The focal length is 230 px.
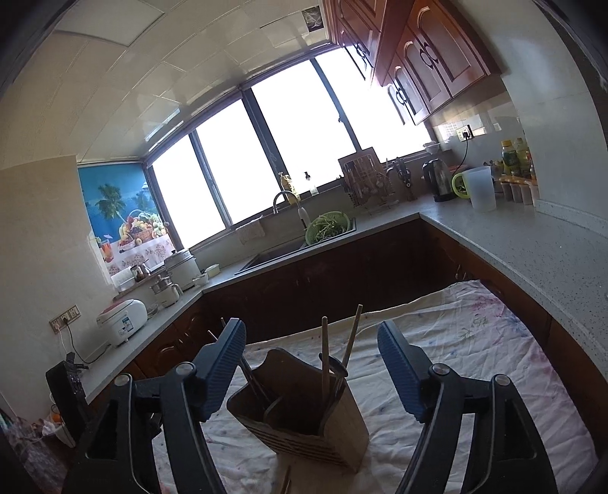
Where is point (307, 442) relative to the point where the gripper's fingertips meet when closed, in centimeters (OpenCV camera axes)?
(-0.2, 15.7, 6.6)

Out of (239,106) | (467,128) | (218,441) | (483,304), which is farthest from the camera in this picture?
(239,106)

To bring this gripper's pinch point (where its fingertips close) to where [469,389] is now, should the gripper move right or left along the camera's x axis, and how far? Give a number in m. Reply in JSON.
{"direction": "right", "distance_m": 0.060}

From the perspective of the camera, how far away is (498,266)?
0.410 m

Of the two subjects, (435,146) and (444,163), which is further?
(435,146)

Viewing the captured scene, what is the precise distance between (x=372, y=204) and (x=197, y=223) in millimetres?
1672

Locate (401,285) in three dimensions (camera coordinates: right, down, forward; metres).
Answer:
(0.514, 0.136, 1.219)

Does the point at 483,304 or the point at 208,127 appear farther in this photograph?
the point at 208,127

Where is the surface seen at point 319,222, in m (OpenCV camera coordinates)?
(0.072, -0.250, 1.514)

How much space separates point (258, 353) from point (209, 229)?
187.1cm

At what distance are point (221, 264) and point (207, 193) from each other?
699 millimetres

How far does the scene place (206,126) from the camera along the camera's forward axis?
71.87 inches

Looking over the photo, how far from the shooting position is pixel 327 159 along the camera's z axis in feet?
5.748

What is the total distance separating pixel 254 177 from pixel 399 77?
1430 mm

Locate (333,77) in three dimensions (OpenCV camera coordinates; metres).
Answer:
(0.207, -1.538, 1.511)

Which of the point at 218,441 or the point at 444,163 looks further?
the point at 444,163

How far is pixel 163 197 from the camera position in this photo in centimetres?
211.0

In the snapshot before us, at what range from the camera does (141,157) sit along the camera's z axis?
1915 mm

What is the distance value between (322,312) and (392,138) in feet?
4.675

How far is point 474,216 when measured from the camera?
695 millimetres

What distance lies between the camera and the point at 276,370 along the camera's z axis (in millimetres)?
261

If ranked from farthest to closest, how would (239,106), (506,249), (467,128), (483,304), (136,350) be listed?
1. (239,106)
2. (467,128)
3. (136,350)
4. (506,249)
5. (483,304)

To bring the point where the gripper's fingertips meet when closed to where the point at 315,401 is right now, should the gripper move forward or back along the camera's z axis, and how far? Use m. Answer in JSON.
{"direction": "forward", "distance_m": 0.112}

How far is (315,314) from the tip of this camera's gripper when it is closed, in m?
1.276

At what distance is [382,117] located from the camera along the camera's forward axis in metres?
1.564

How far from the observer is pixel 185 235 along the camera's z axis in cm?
221.4

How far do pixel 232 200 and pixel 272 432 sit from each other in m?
2.074
